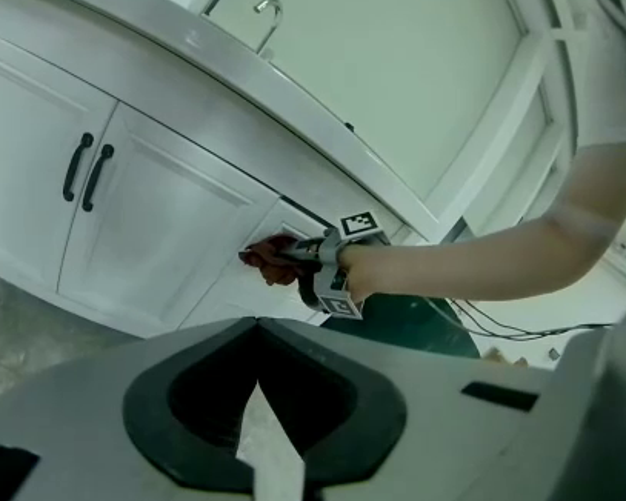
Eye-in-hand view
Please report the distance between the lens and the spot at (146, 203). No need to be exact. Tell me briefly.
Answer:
The z-distance from the camera to the spot at (146, 203) is 30 cm.
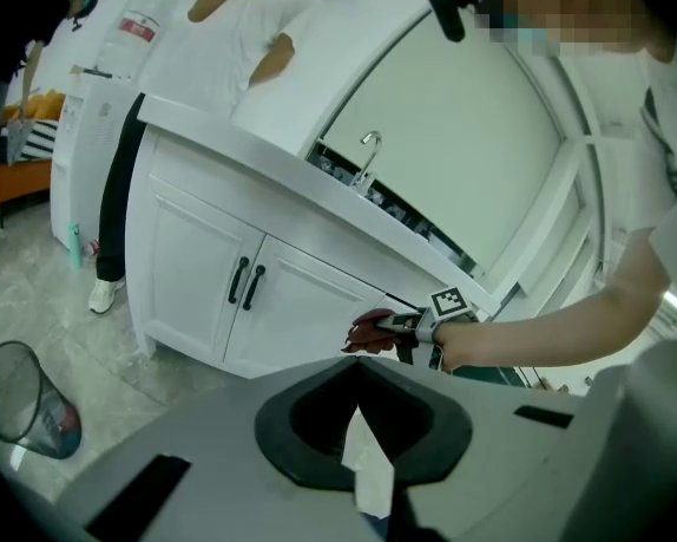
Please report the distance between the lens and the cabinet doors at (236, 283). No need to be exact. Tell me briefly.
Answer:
The z-distance from the camera to the cabinet doors at (236, 283) is 35 cm.
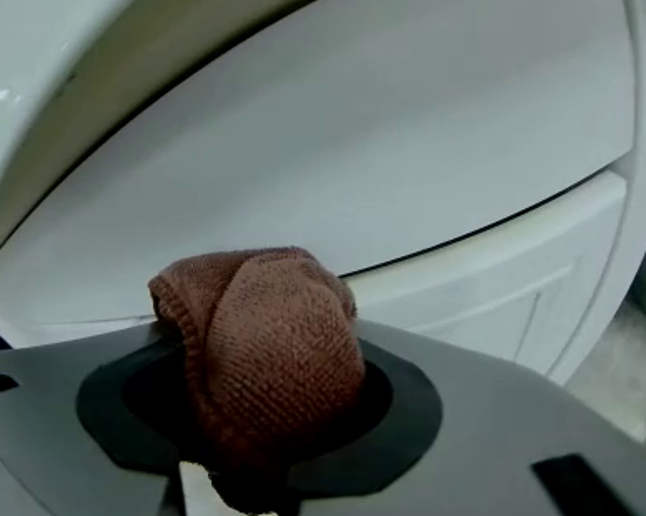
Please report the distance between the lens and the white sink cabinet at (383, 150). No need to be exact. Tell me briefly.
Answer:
The z-distance from the camera to the white sink cabinet at (383, 150) is 7 cm.
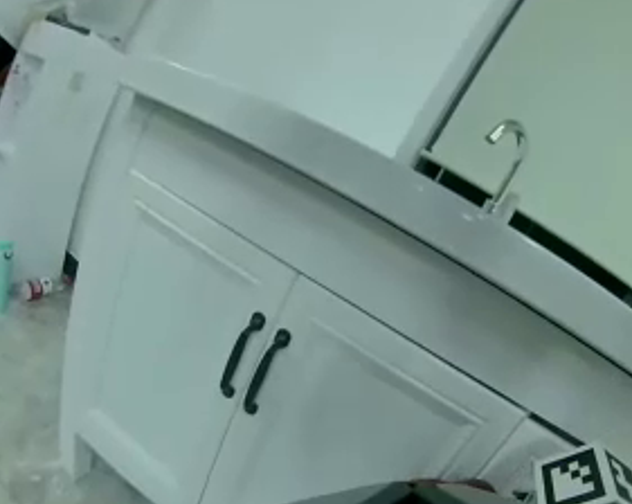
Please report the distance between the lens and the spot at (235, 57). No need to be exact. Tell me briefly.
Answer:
The z-distance from the camera to the spot at (235, 57) is 99 cm.
